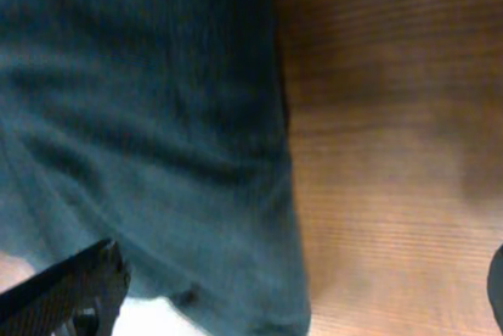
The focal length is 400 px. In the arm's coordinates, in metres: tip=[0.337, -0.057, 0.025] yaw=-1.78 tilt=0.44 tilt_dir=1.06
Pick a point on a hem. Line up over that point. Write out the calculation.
Hem: pixel (277, 144)
Where the gripper would land: (354, 195)
Error right in the picture ≈ -0.026 m
Error up in the picture ≈ 0.013 m
Picture right, in the arm's axes = (cos(yaw), sin(yaw)) = (cos(-1.78), sin(-1.78)) = (-0.208, -0.978)
Picture up, in the arm's axes = (-sin(yaw), cos(yaw)) = (0.978, -0.208)
Move = error right × picture right + error up × picture up = -0.026 × (-0.208, -0.978) + 0.013 × (0.978, -0.208) = (0.018, 0.023) m
New position = tip + move = (0.337, -0.057) + (0.018, 0.023) = (0.355, -0.034) m
Length of the move = √(0.018² + 0.023²) = 0.029 m
Already lined up (within 0.02 m)? 0.029 ≥ 0.02, so no
